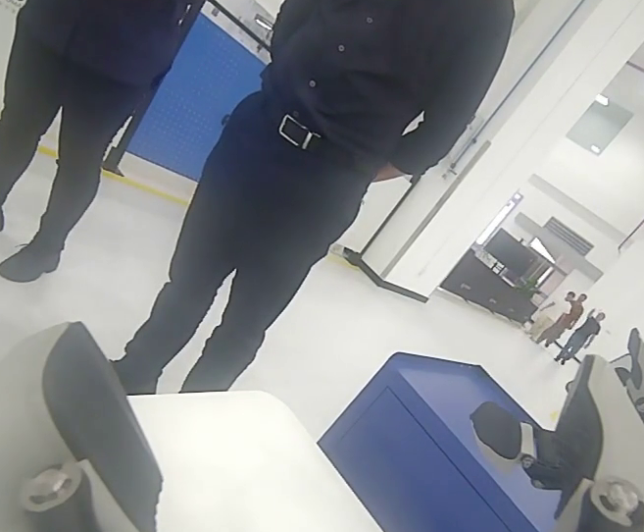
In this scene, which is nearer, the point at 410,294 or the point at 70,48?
the point at 70,48

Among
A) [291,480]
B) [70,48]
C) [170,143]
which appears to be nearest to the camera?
[291,480]

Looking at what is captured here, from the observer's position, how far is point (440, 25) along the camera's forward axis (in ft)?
3.021

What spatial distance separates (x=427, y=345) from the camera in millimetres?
4144

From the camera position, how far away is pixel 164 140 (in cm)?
345.8

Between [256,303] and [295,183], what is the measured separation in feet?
1.125

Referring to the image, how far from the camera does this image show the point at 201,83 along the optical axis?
339.1 centimetres

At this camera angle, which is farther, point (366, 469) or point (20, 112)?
point (20, 112)

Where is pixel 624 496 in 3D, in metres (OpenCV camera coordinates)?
(0.052, 0.039, 0.072)

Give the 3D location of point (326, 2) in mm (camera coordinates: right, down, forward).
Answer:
(10, -497, 962)

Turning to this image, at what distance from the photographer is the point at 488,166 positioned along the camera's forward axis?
4.405 meters

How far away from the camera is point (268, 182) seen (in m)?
1.078

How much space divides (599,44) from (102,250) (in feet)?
13.200

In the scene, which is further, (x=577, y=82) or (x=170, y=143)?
(x=577, y=82)

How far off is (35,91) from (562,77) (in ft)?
12.852

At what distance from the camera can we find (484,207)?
467.3 cm

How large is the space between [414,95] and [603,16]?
3.754m

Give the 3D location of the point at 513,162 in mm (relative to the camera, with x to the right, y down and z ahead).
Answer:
(1776, -959, 4425)

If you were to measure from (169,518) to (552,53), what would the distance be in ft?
14.618

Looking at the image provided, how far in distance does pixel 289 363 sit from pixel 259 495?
1933 mm

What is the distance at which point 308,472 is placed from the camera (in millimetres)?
603

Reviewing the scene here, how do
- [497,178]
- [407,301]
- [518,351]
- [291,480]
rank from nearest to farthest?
[291,480] < [497,178] < [407,301] < [518,351]

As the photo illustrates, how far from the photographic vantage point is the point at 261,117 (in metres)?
1.066
